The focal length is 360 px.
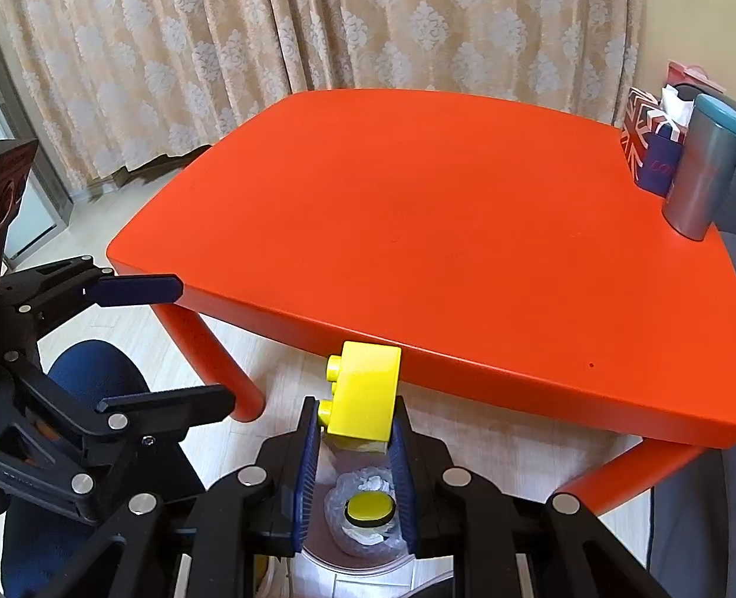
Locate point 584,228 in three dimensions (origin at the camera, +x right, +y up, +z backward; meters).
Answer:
(0.211, 0.070, -0.303)

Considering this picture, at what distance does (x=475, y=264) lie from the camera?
284mm

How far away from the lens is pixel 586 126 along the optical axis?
18.38 inches

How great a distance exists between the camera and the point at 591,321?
0.236 metres

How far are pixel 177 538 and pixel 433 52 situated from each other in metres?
1.353

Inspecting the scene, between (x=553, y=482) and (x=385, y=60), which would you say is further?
(x=385, y=60)

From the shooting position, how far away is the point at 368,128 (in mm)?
484

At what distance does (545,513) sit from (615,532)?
2.336ft

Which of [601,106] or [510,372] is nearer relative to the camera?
[510,372]

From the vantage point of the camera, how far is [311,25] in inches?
37.95

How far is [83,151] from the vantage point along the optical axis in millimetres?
1353

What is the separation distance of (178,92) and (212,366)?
1.287 m

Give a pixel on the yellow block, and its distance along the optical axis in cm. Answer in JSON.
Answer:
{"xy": [366, 397], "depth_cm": 11.0}

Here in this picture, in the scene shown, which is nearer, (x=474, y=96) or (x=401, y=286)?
(x=401, y=286)

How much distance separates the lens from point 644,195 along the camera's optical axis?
339mm

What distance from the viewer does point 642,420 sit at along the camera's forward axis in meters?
0.195

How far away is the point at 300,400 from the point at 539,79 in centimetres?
133.3

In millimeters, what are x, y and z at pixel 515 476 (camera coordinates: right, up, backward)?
(286, -331, -589)
